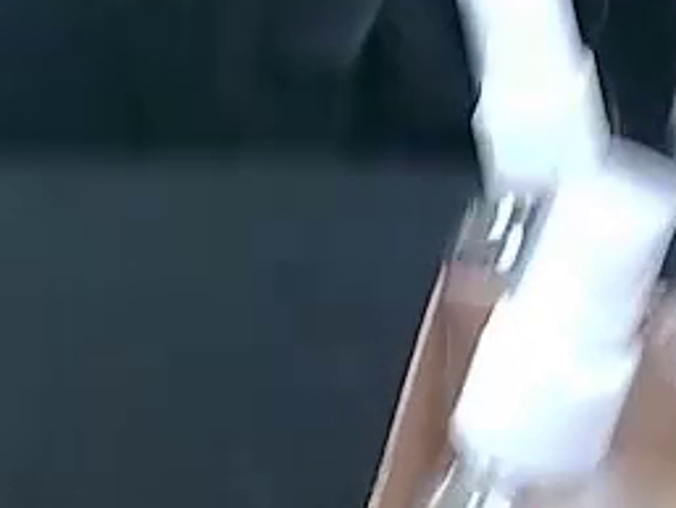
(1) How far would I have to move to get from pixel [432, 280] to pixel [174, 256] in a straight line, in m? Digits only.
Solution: 0.083
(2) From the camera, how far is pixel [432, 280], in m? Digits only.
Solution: 0.365
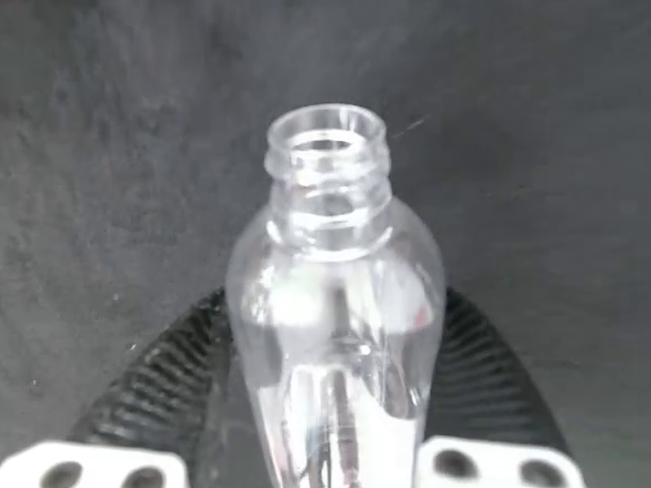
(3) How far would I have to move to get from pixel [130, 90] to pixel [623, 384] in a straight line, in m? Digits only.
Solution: 0.165
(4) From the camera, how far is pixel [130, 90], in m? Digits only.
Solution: 0.121
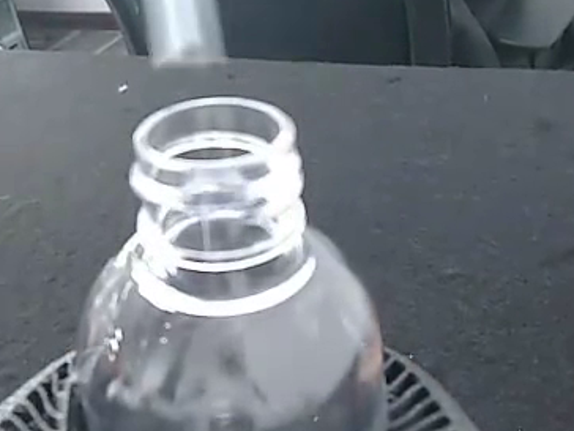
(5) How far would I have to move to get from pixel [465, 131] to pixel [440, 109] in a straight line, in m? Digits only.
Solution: 0.025
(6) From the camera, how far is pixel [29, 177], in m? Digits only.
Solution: 0.394
